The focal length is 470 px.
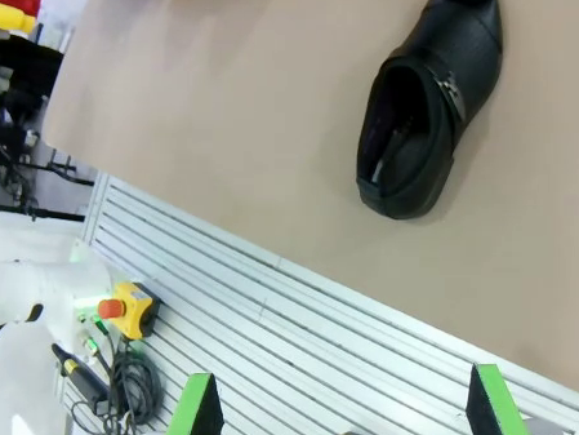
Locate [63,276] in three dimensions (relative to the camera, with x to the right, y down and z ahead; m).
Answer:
(-0.435, 0.107, 0.826)

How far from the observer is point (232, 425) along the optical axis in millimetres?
722

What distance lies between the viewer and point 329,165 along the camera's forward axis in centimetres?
51.1

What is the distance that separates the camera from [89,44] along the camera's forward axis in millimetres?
834

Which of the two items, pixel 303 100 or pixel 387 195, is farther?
pixel 303 100

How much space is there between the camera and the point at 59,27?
8.729ft

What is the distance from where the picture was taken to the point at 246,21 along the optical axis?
60.4cm

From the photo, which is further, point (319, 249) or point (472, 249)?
point (319, 249)

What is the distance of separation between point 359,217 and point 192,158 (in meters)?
0.262

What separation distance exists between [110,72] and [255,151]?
0.392m

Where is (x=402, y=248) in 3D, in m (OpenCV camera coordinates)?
(0.112, 0.030, 0.456)

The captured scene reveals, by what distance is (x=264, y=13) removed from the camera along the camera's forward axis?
0.588 metres

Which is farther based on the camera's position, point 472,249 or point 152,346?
point 152,346

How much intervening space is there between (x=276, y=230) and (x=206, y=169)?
0.141 m

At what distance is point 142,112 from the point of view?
0.703 metres

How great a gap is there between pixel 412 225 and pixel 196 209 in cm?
29.3

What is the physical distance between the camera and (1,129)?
265.1cm

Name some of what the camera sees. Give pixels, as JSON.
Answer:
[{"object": "shoe", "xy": [427, 107]}]
